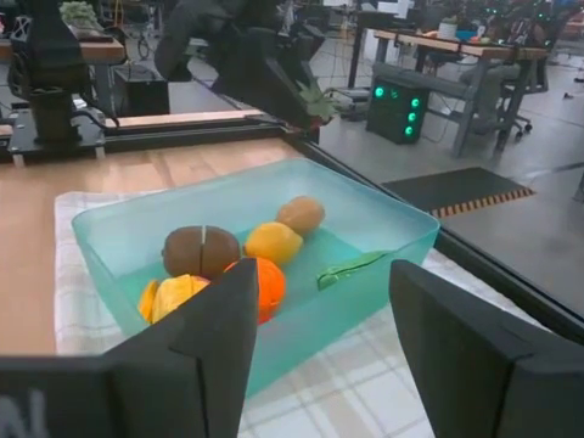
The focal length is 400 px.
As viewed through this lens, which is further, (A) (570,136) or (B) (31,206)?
(A) (570,136)

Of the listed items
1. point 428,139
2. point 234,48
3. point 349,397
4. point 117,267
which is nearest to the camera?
point 349,397

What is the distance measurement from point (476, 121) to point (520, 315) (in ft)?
11.013

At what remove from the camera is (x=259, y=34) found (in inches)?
11.01

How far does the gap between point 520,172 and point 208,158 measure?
2985 millimetres

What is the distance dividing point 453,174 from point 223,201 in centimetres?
273.0

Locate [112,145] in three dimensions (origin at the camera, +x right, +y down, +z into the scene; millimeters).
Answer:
(-278, -114, 596)

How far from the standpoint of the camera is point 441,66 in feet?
11.642

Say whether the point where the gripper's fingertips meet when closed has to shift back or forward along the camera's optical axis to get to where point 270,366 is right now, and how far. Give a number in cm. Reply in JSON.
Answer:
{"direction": "forward", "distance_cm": 14.1}

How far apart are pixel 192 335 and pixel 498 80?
3.714m

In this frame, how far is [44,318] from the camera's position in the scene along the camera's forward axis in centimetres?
30.1

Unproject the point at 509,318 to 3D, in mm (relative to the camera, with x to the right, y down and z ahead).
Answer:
(40, 18, 73)

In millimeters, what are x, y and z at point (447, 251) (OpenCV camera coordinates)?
(165, 34, 424)

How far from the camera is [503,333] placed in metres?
0.066

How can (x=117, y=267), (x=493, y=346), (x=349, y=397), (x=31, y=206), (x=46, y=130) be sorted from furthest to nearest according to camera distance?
(x=46, y=130) > (x=31, y=206) > (x=117, y=267) > (x=349, y=397) > (x=493, y=346)

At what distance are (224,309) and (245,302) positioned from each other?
14 mm

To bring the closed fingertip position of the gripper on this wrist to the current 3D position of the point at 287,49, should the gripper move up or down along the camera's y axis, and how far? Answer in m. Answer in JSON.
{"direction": "up", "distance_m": 0.163}

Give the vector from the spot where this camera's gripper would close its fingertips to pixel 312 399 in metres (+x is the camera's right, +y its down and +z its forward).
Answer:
(0.006, 0.101, 0.149)

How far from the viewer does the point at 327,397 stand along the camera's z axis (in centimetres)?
26.0

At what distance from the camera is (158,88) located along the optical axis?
2.239m

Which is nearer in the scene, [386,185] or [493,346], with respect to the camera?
[493,346]

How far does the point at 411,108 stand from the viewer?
3.184 meters

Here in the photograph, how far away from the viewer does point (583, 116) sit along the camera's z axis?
4422 millimetres

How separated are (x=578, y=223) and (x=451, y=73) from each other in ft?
6.283

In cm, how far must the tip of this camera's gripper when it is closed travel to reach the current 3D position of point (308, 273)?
26.8

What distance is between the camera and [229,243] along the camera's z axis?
13.16 inches

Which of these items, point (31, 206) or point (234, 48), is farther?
point (31, 206)
